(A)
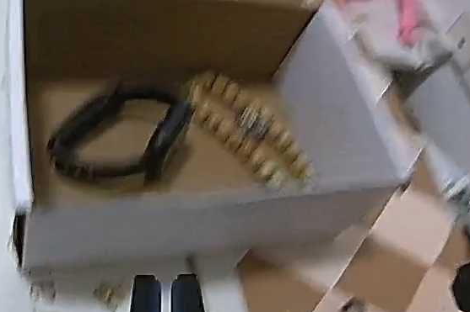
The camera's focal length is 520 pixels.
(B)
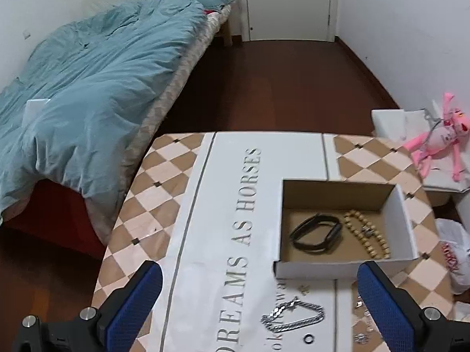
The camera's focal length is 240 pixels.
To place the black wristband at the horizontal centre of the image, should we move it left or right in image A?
Right.
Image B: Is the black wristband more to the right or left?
Right.
